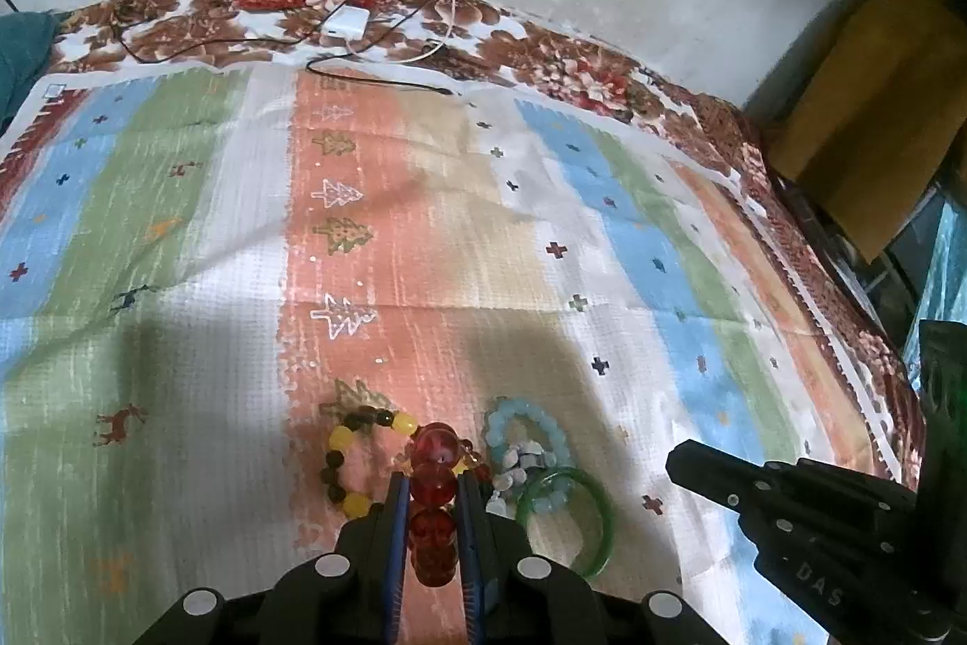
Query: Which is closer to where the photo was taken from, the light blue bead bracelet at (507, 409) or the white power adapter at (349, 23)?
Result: light blue bead bracelet
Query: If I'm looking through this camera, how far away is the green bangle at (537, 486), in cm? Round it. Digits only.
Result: 25
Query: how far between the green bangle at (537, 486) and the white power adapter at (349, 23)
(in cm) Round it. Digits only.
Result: 73
